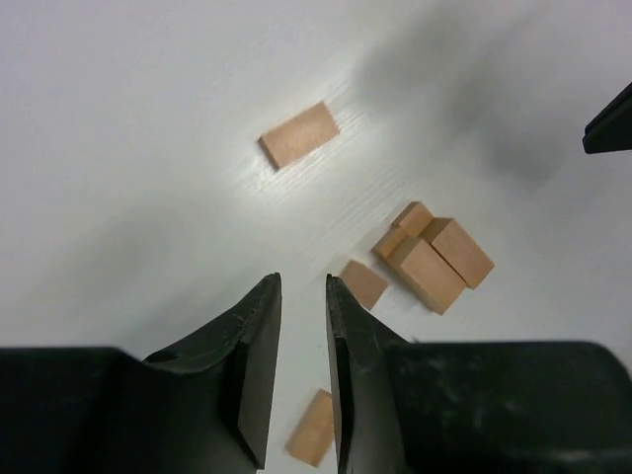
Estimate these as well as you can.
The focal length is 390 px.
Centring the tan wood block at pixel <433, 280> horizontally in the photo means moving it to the left.
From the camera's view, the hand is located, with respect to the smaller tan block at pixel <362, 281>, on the left.
